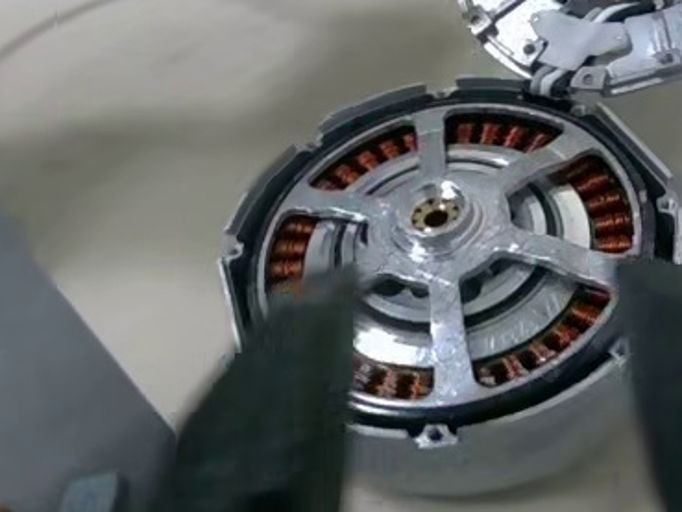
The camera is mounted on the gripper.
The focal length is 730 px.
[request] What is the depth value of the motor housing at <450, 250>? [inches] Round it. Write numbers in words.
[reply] five inches
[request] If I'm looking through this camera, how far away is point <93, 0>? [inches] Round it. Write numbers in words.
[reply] twelve inches
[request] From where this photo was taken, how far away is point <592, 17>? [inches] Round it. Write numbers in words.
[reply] six inches
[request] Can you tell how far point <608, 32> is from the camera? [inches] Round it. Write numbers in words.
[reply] six inches
